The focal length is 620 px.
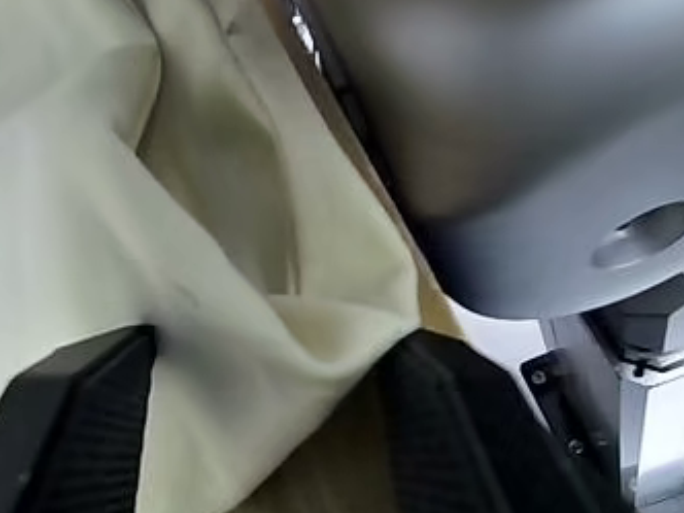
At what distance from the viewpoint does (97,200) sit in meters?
0.108

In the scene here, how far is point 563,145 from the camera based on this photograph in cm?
10.9

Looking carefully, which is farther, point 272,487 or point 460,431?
point 272,487

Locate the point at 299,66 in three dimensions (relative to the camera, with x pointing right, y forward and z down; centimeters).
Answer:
(-0.8, 11.8, -3.6)

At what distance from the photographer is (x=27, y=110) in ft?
0.421

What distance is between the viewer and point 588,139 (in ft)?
0.359

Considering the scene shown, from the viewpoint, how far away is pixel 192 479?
96mm

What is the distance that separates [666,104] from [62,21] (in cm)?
11.5

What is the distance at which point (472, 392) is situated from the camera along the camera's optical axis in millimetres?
72

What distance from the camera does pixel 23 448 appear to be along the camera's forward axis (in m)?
0.060

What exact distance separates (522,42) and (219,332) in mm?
60

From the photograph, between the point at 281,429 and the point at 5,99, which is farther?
the point at 5,99

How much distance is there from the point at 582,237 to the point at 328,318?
0.197ft

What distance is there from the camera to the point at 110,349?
3.06 inches

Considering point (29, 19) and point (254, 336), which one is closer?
point (254, 336)

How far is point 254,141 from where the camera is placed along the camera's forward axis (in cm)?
10.9

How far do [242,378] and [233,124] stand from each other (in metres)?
0.047

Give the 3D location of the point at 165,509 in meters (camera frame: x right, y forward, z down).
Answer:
(-0.029, 0.099, 0.042)

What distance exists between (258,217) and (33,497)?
0.060 meters

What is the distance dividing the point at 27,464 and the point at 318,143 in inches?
2.62

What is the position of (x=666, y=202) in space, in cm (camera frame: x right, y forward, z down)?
(5.8, 12.5, -1.0)
